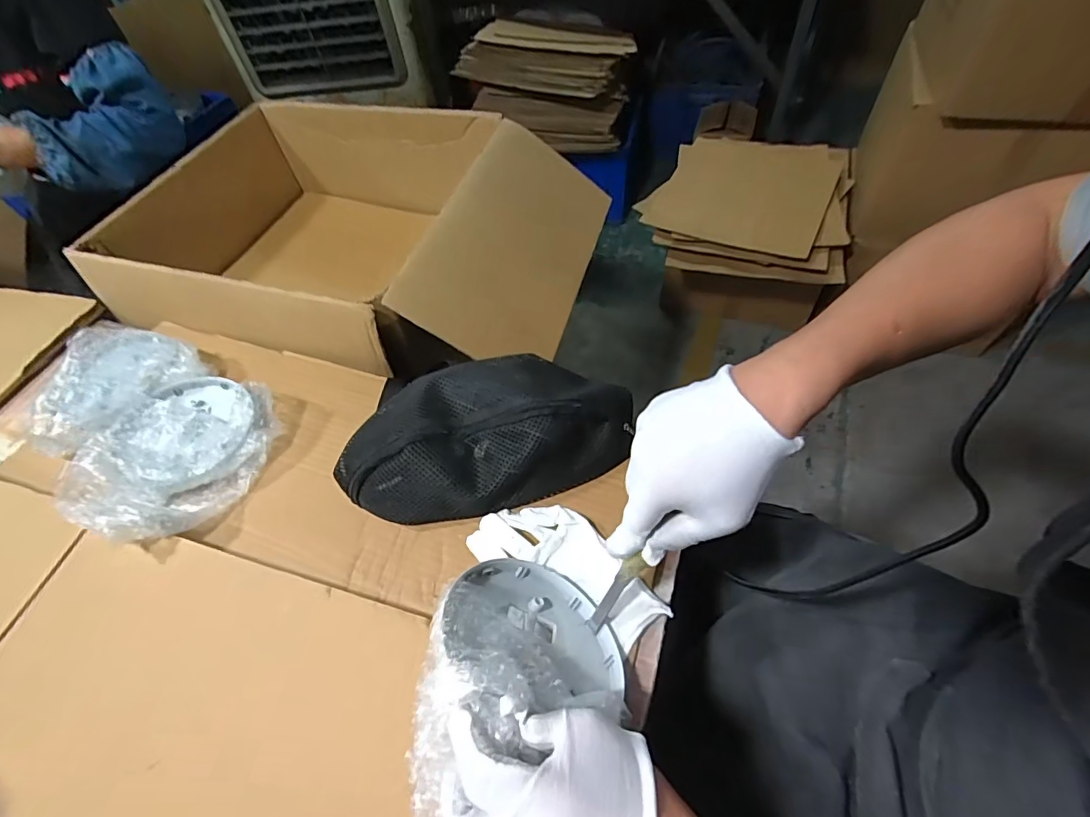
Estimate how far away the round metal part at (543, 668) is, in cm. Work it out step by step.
Edge pixels: (469, 568), (542, 762)
Real span ≈ 14.3 cm
Apparent span = sqrt((542 - 469)^2 + (762 - 568)^2) = 207 px
Focal length ≈ 480 px
Depth = focal length * real span / apparent span = 480 * 14.3 / 207 = 33.2 cm
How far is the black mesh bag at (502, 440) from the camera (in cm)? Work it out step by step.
Edge pixels: (334, 475), (631, 397)
Real span ≈ 29.5 cm
Apparent span = sqrt((631 - 334)^2 + (475 - 397)^2) = 307 px
Depth = focal length * real span / apparent span = 480 * 29.5 / 307 = 46.1 cm
